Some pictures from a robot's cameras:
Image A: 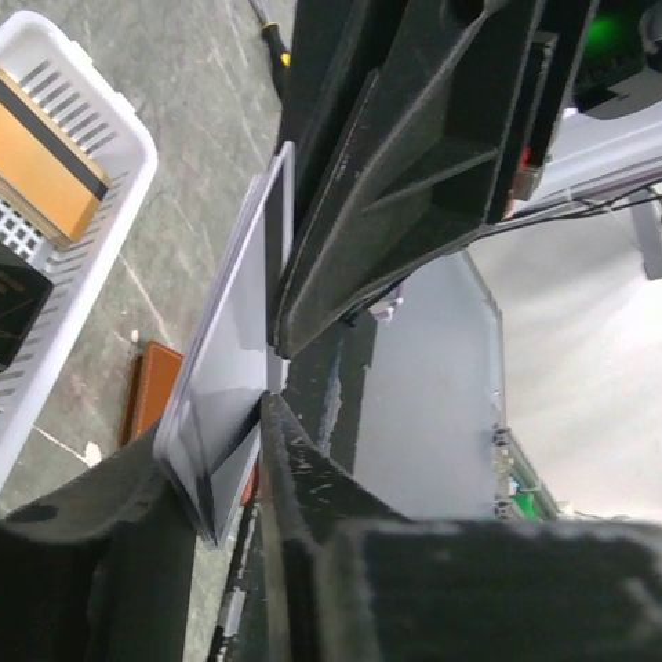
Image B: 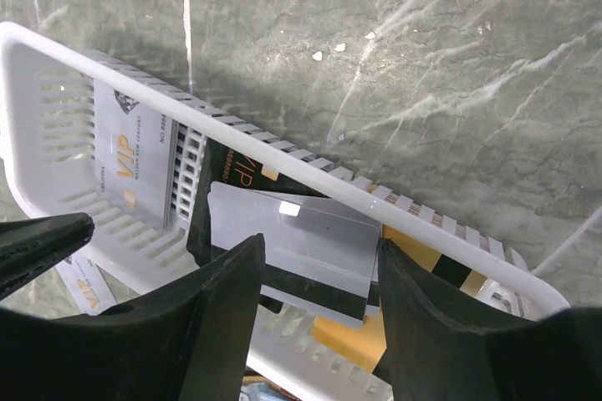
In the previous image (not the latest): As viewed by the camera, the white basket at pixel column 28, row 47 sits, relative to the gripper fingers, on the left.
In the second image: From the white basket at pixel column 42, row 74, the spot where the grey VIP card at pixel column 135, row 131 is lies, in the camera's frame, 4 centimetres to the right, 3 centimetres down and 1 centimetre forward.
